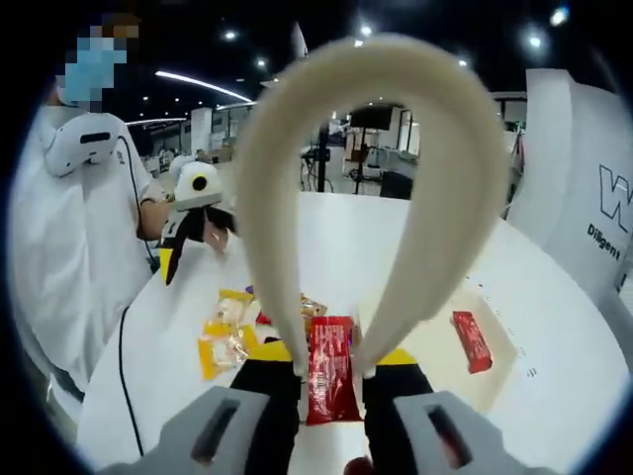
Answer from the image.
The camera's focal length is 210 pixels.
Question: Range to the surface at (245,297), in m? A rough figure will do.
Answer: Measured from the camera, the surface at (245,297) is 0.25 metres away.

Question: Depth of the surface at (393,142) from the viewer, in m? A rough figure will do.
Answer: The scene depth at the surface at (393,142) is 4.58 metres.

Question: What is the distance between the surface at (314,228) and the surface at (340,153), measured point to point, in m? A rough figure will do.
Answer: The estimated distance from the surface at (340,153) to the surface at (314,228) is 4.18 metres.

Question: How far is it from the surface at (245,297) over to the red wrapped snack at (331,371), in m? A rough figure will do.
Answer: The surface at (245,297) and the red wrapped snack at (331,371) sit about 0.20 metres from each other.

